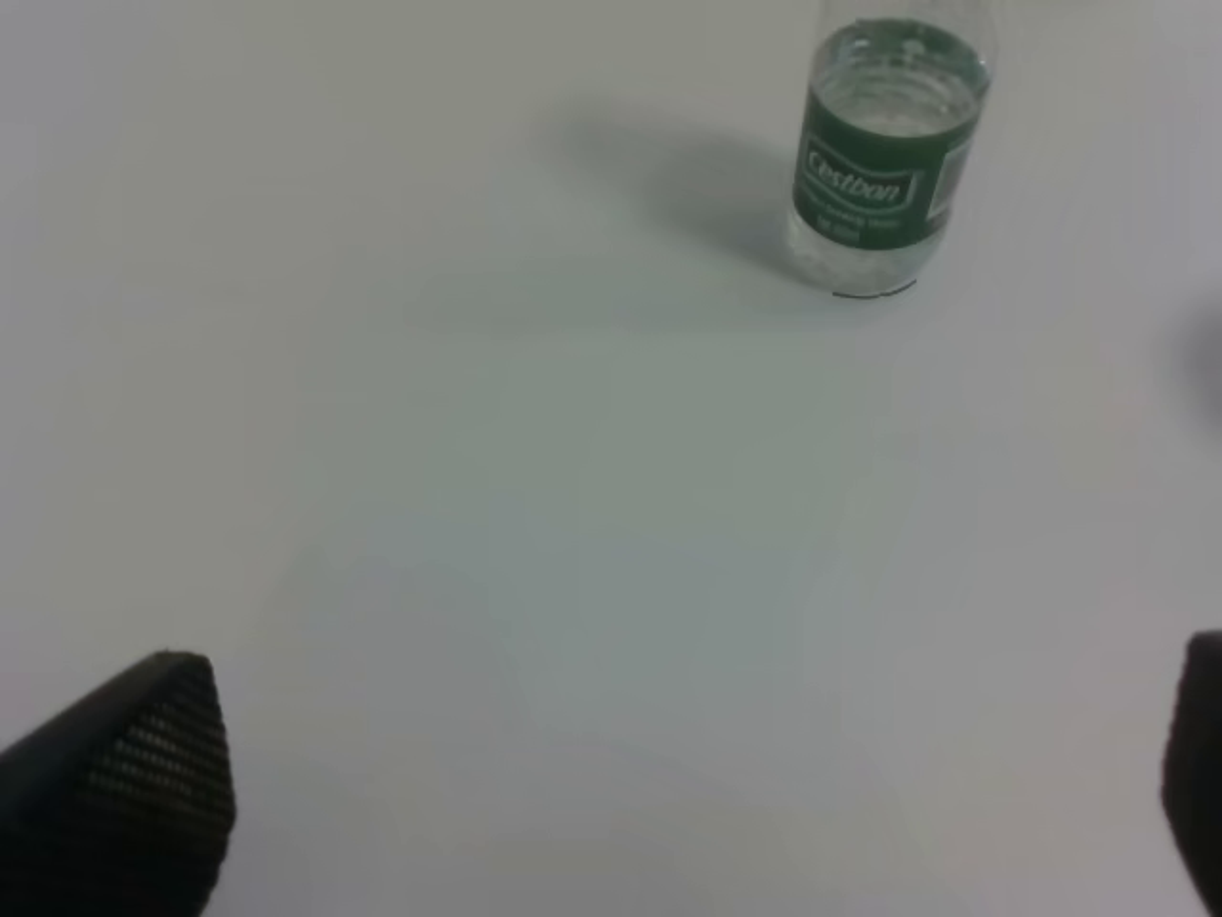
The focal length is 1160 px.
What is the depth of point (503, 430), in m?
0.39
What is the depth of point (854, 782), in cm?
31.3
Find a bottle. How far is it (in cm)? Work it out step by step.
Pixel: (902, 67)
Endpoints: (803, 131), (967, 156)
Span in pixels = sqrt((967 - 803)**2 + (156 - 131)**2) = 166 px
Real span ~ 5.4 cm
Depth = focal length * real span / span in pixels = 1160 * 5.4 / 166 = 37.7 cm
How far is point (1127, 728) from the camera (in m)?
0.32
